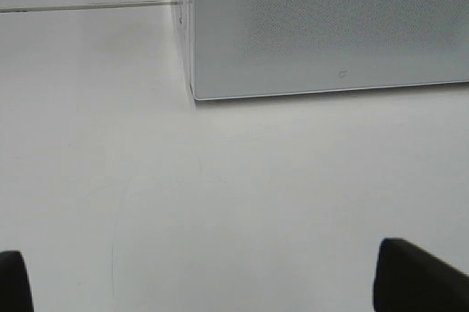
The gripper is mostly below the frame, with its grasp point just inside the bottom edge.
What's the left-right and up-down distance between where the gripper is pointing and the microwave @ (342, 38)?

right: 15.9 cm and up: 4.8 cm

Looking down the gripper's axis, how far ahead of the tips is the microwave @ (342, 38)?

41.7 cm

